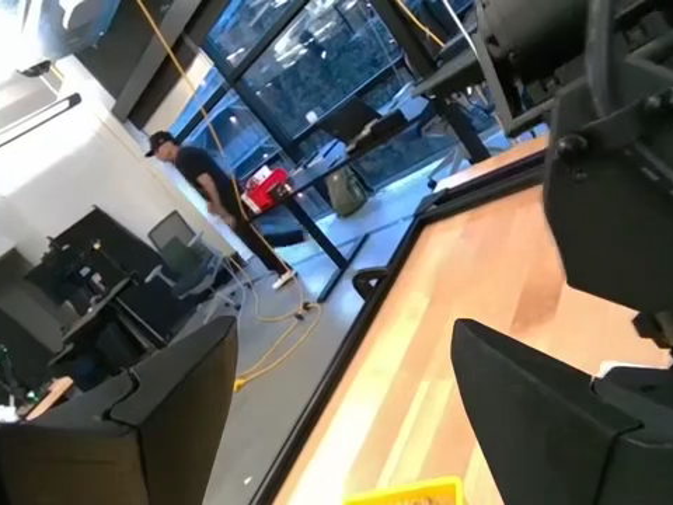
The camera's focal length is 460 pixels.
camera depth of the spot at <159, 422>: 6 cm
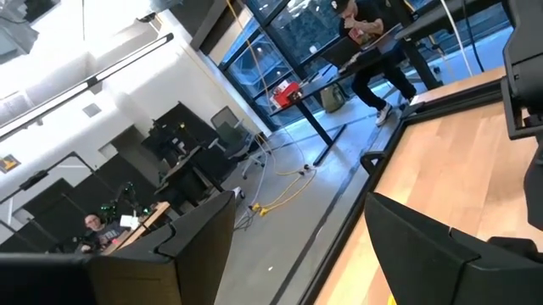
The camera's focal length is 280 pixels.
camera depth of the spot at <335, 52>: 244 cm
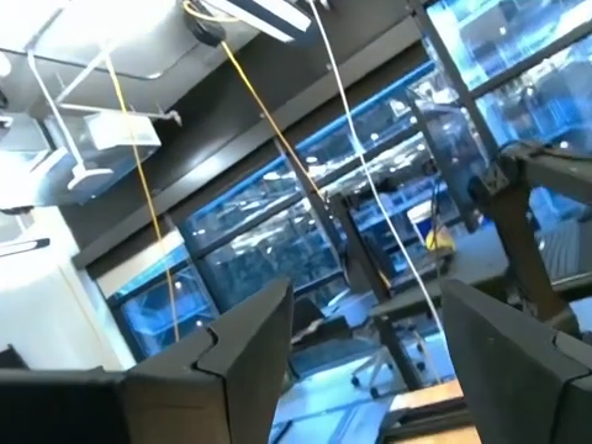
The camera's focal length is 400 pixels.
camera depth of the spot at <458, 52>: 277 cm
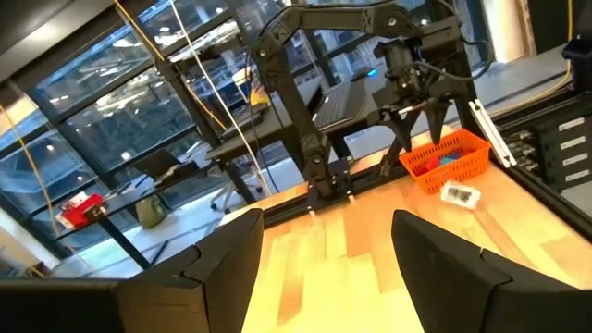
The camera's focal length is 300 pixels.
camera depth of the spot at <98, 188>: 380 cm
